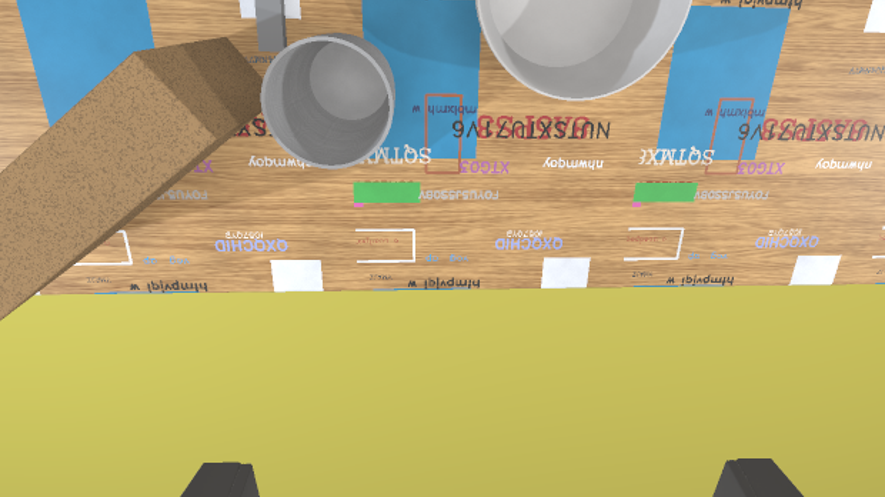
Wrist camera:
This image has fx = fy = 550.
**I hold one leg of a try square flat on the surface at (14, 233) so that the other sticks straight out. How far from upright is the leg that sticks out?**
approx. 0°

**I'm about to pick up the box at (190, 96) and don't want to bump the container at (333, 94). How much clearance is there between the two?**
approx. 2.3 centimetres

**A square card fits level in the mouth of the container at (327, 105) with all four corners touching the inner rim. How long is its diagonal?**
approx. 8.6 centimetres

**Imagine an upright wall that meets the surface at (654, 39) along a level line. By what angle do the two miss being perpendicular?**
approx. 82°

